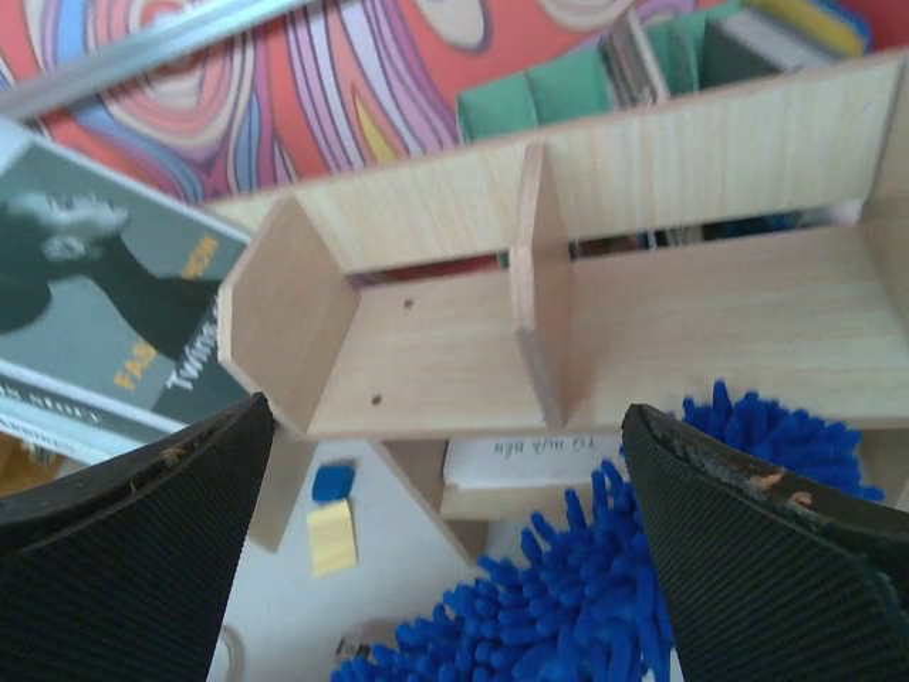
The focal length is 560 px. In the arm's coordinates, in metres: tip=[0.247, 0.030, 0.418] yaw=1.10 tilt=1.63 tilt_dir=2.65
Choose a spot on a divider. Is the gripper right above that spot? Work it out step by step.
Divider: at (541, 270)
Where the gripper would land: (549, 588)
Gap right in the image: about 0.022 m
Gap up in the image: about 0.147 m
Image right, in the arm's axes = (cos(yaw), sin(yaw)) = (cos(1.10), sin(1.10)) = (0.454, 0.891)
Image up, in the arm's axes = (-sin(yaw), cos(yaw)) = (-0.891, 0.454)
Move = gap right * image right + gap up * image up = 0.022 * (0.454, 0.891) + 0.147 * (-0.891, 0.454) = (-0.121, 0.086) m
Target = tip + move = (0.247, 0.030) + (-0.121, 0.086) = (0.126, 0.116) m
Distance to move = sqrt((-0.121)^2 + 0.086^2) = 0.148 m
Lined up (within 0.02 m)? 0.148 >= 0.02, so no
